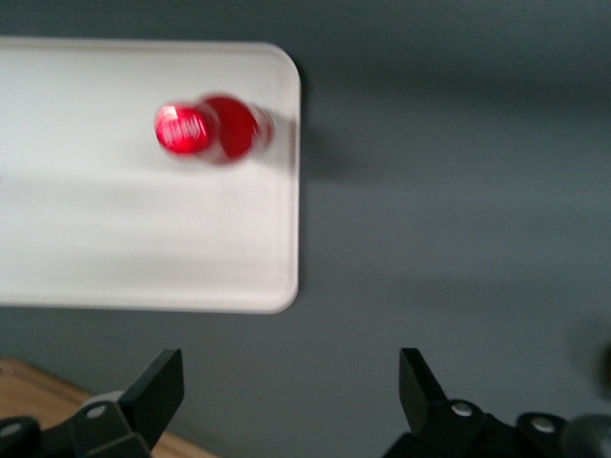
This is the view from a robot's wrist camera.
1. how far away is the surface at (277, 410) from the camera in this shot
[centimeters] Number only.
44.5
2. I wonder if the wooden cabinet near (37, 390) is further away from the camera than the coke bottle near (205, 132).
yes
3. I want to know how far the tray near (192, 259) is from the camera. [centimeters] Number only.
39.4
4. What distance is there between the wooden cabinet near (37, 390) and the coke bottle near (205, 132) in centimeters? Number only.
41.0
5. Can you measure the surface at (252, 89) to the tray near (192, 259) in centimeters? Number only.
18.6
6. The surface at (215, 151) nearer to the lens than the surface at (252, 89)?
yes
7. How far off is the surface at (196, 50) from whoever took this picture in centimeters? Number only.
34.2
